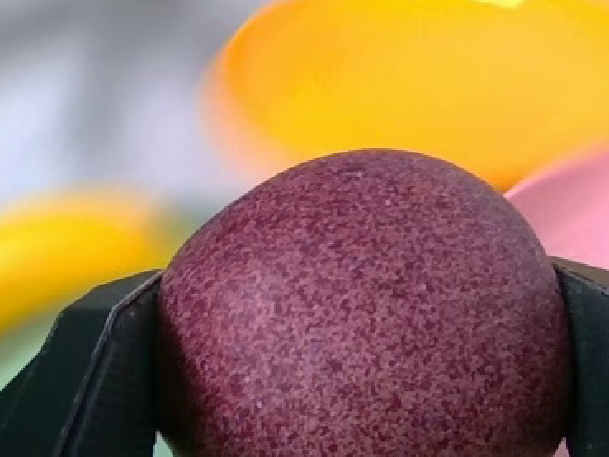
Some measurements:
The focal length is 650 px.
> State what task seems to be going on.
The gripper seems to be holding a round, speckled purplish object to pick it up or move it.
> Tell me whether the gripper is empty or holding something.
Holding something
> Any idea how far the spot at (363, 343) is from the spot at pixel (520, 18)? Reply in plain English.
~29.0 cm
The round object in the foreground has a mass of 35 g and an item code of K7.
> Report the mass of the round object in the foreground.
35 g
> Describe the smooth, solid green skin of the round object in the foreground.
It's speckled purplish-red, not solid green.
